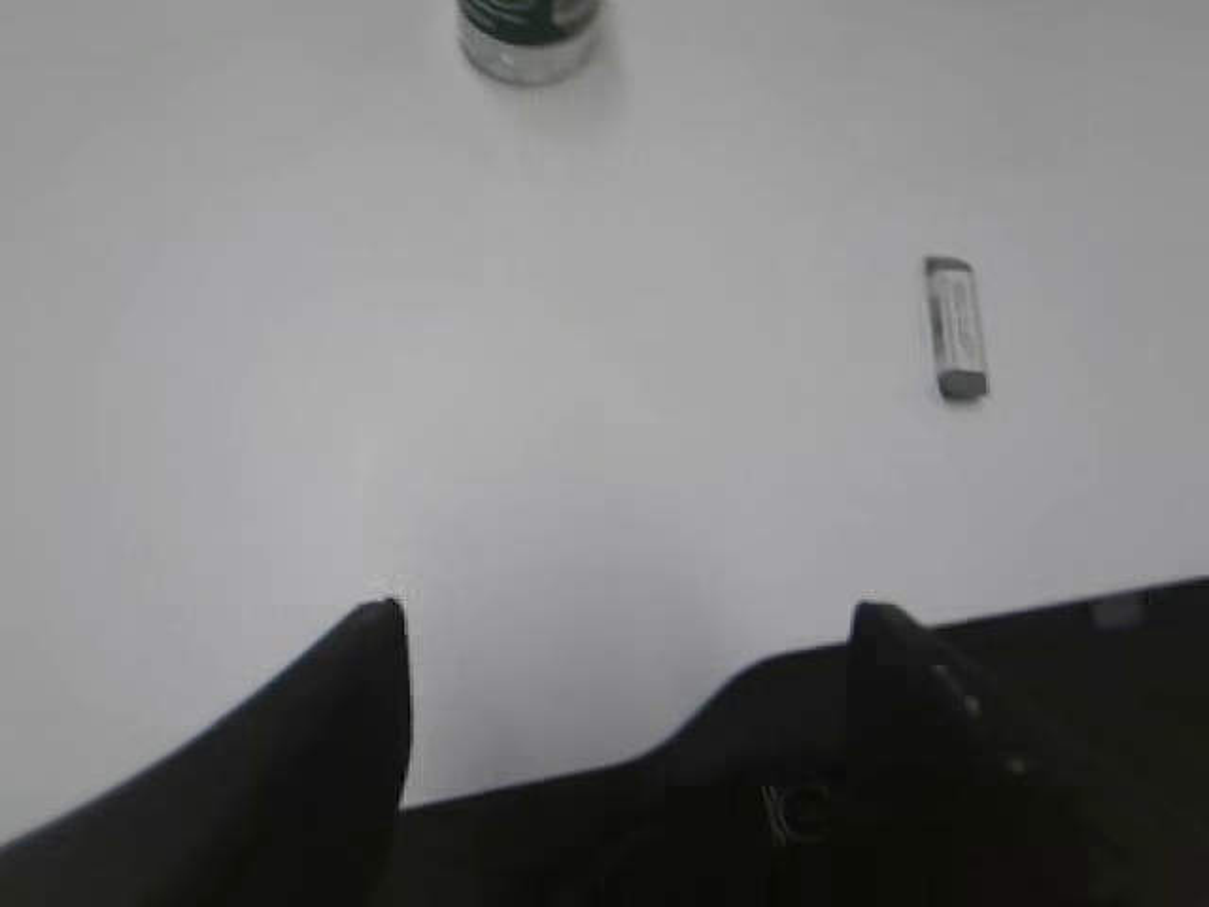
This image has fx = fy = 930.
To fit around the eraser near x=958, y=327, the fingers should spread 1.9 cm.
